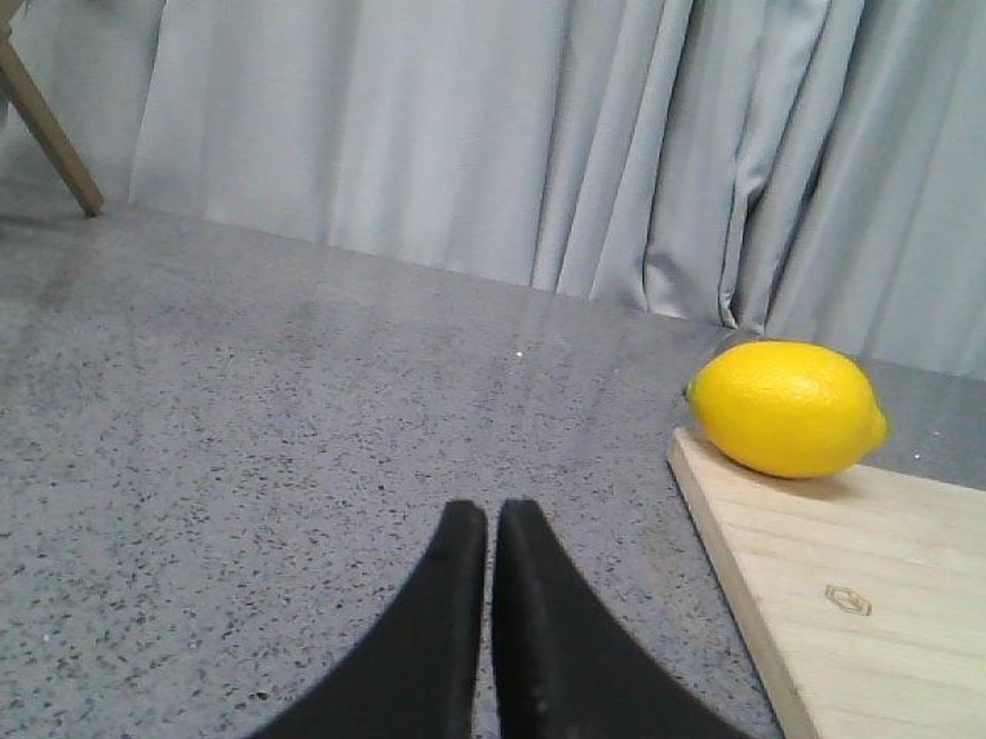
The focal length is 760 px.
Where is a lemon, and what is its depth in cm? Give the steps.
Pixel: (789, 408)
Endpoints: (722, 452), (854, 364)
Size in pixels = √((854 - 722)² + (452 - 364)²) = 159 px
True size ≈ 7.3 cm
Depth = focal length · true size / size in pixels = 760 · 7.3 / 159 = 34.9 cm
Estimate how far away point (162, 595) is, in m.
0.238
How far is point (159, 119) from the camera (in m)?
0.659
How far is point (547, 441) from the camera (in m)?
0.403
